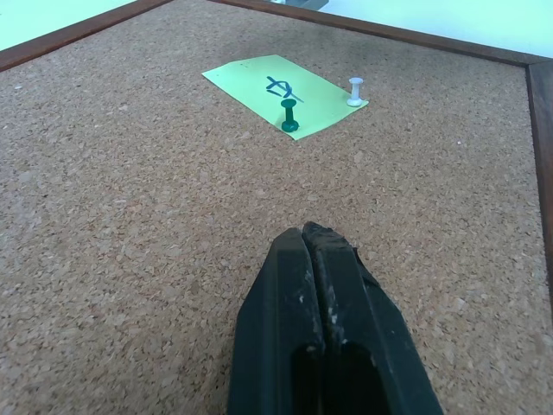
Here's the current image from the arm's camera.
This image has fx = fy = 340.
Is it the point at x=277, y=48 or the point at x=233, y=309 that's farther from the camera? the point at x=277, y=48
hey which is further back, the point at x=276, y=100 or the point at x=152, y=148 the point at x=276, y=100
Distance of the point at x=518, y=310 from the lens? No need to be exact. 10 cm
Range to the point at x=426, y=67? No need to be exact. 20 cm
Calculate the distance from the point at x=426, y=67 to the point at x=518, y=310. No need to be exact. 16 cm
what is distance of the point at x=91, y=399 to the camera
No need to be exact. 8 cm
